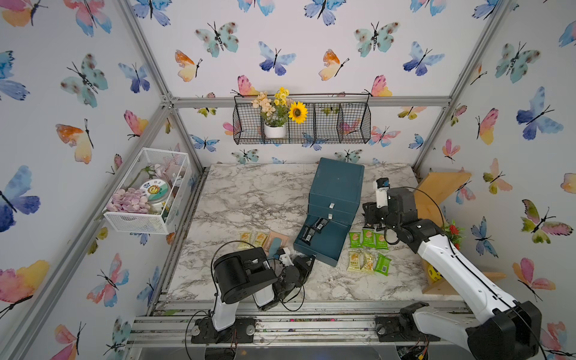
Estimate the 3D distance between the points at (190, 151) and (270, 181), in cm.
43.1
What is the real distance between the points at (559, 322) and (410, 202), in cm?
47.8
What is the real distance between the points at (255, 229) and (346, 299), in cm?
45.9
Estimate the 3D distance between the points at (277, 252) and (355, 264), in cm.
30.7
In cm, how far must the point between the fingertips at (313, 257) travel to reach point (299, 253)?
6.8
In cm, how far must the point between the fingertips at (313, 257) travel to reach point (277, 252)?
14.4
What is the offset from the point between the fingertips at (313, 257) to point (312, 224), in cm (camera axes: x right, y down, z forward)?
0.2, -11.5, 9.5
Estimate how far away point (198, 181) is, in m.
1.235
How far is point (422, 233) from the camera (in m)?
0.546
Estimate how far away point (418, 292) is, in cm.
83.5
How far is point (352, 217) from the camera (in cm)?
88.9
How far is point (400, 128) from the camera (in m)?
1.068
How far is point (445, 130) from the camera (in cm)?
103.8
